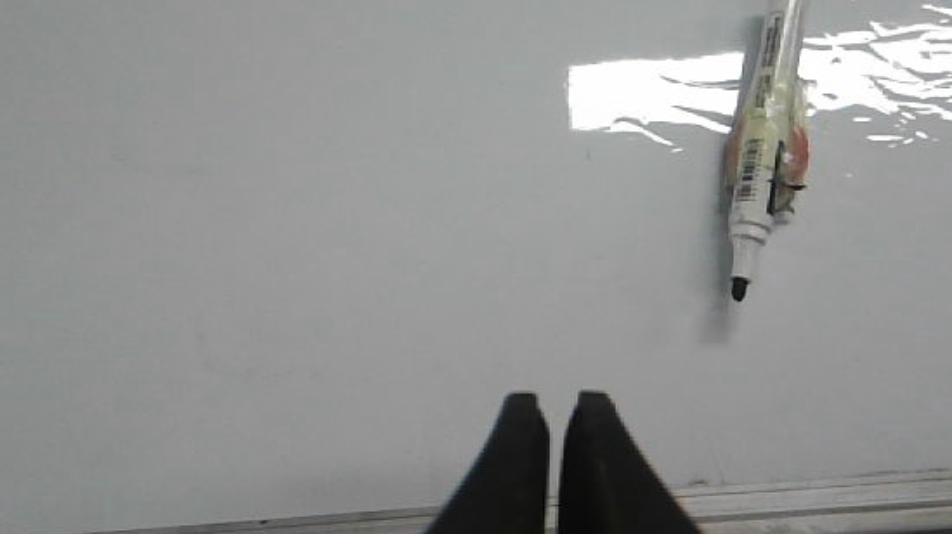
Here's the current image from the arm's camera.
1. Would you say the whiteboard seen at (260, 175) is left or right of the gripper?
Left.
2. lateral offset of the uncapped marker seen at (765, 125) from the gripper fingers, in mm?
76mm to the right.
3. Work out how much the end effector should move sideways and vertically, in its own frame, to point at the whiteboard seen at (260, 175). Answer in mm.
105mm to the left, 26mm down.
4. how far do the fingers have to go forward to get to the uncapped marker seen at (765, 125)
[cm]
Roughly 19.2cm.
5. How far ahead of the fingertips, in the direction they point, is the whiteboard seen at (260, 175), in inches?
Roughly 8.0in.
